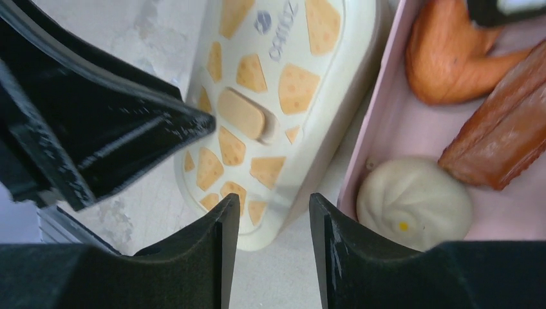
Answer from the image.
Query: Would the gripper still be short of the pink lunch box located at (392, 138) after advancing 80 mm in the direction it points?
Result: nope
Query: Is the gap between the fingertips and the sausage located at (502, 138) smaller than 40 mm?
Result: nope
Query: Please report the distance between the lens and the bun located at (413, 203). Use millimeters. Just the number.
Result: 132
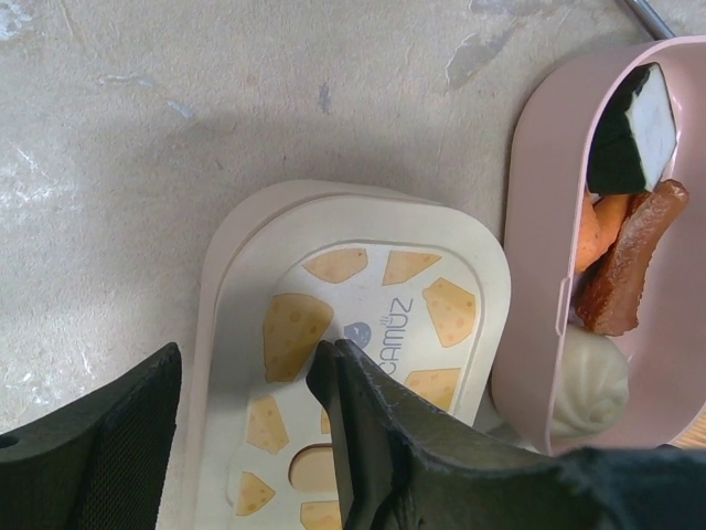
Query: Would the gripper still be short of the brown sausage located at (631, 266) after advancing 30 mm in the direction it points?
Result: yep
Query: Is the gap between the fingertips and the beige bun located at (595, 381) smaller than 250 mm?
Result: yep
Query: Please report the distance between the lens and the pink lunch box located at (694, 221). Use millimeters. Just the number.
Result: 218
